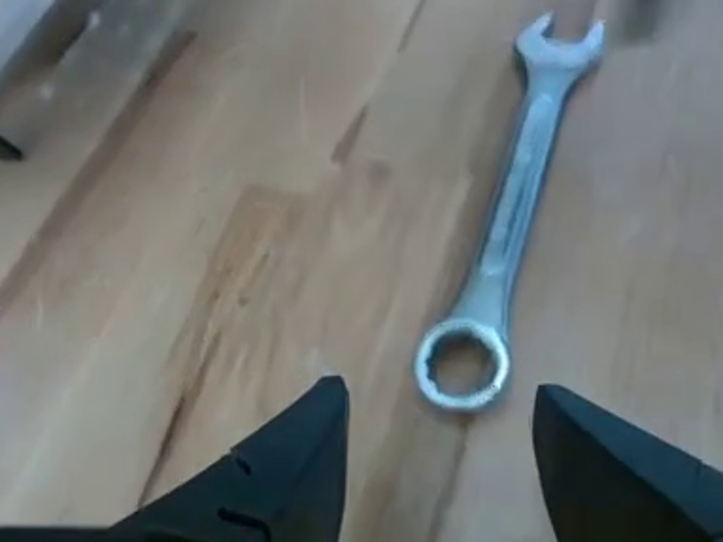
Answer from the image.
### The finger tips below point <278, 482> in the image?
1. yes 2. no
2.

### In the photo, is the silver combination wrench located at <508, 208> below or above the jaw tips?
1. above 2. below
1.

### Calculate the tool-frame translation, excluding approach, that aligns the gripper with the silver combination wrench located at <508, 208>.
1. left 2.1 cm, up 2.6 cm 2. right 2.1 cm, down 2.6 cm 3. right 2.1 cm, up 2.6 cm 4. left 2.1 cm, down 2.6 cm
3.

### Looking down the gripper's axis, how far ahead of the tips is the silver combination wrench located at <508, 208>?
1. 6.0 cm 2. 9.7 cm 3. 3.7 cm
1.

